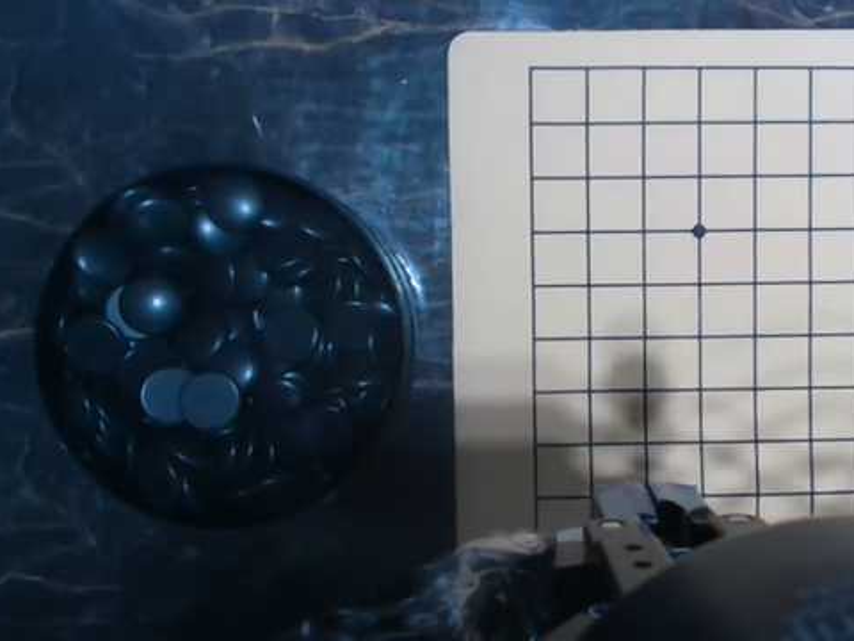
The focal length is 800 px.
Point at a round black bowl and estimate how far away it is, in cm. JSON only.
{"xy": [228, 332], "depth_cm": 28.9}
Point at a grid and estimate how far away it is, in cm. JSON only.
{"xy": [797, 216], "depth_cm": 34.3}
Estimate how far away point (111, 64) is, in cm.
32.6
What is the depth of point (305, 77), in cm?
33.1
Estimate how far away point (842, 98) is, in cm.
34.3
